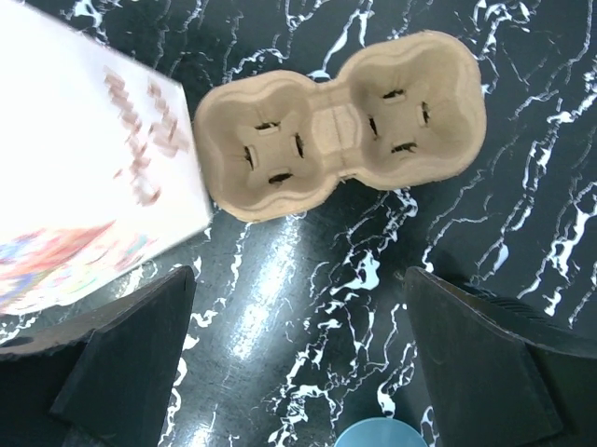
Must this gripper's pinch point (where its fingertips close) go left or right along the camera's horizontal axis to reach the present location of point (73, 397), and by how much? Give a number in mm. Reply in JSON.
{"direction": "left", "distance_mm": 43}

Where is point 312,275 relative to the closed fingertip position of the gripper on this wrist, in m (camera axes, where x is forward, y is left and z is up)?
(0.215, -0.012, -0.028)

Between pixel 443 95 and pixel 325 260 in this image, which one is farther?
pixel 325 260

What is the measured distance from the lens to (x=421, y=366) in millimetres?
371

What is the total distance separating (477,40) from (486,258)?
0.664ft

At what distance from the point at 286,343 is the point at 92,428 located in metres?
0.309

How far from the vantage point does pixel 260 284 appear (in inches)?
14.51

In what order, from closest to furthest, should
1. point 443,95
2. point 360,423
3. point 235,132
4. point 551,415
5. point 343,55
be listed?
point 551,415, point 443,95, point 235,132, point 343,55, point 360,423

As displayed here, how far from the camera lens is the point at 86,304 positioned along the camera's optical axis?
380 mm

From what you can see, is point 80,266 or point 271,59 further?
point 271,59

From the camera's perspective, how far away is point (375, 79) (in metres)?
0.282

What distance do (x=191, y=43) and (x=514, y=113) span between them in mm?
307

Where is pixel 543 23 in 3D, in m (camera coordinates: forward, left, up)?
(0.322, -0.215, 0.182)

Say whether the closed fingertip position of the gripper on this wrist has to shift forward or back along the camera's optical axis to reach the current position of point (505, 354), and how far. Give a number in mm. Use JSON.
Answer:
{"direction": "back", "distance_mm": 74}

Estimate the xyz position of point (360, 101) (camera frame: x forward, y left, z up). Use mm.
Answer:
(292, -47, 101)

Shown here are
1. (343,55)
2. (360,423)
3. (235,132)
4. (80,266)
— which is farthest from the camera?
(360,423)

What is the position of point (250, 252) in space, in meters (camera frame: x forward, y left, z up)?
(0.365, 0.051, -0.025)

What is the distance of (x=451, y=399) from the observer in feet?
0.354

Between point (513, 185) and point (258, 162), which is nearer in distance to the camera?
point (258, 162)

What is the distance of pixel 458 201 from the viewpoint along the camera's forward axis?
347mm

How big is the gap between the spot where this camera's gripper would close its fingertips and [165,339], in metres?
0.055

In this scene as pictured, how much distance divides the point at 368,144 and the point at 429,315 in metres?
0.196

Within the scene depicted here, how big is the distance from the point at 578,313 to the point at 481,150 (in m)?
0.189

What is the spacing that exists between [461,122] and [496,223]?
0.418ft

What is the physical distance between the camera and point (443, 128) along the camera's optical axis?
11.40 inches

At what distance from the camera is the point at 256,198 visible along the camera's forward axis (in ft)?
0.951

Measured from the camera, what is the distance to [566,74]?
1.073 ft
